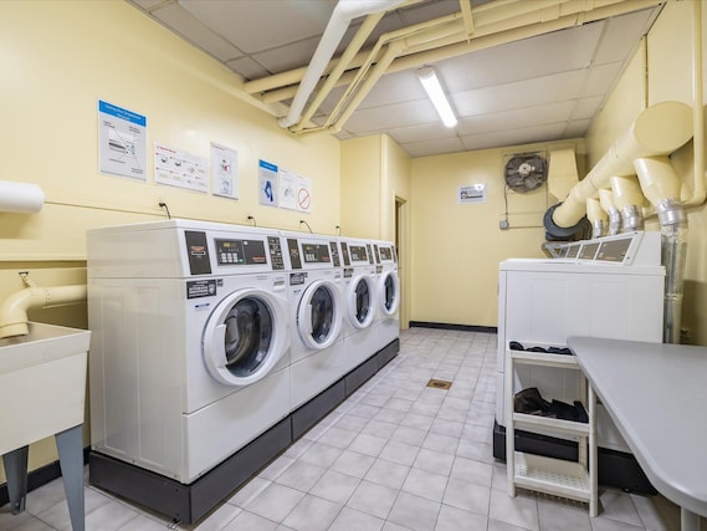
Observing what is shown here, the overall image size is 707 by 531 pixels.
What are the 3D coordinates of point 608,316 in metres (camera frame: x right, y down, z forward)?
(1.34, 0.27, 1.77)

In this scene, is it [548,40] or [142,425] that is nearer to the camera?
[142,425]

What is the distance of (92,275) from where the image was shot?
1.85m

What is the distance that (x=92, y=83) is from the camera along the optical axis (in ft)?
6.66

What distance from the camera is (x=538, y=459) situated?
1.85 meters

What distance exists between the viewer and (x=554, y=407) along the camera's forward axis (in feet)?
6.03

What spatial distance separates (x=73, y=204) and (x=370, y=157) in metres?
3.37

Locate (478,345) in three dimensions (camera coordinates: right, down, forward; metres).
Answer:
(1.70, 1.07, 4.56)

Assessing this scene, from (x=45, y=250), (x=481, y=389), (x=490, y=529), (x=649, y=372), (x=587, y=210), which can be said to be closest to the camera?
(x=649, y=372)

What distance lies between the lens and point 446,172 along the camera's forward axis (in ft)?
17.8

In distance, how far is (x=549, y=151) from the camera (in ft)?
15.6

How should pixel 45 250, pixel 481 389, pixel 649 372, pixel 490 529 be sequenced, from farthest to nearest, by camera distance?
pixel 481 389
pixel 45 250
pixel 490 529
pixel 649 372

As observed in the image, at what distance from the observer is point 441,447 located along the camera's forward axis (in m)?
2.18

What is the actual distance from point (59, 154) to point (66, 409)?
1365 millimetres

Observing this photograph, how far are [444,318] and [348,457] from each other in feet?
12.4

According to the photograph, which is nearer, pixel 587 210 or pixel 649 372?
pixel 649 372

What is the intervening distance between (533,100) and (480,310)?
2.99m

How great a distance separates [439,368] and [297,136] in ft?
9.81

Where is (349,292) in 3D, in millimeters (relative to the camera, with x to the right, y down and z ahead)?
(-29, 234, 2901)

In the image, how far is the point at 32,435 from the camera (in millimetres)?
1291

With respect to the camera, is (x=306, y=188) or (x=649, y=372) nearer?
(x=649, y=372)

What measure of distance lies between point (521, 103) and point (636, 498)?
3.47m

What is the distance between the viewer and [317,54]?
91.2 inches
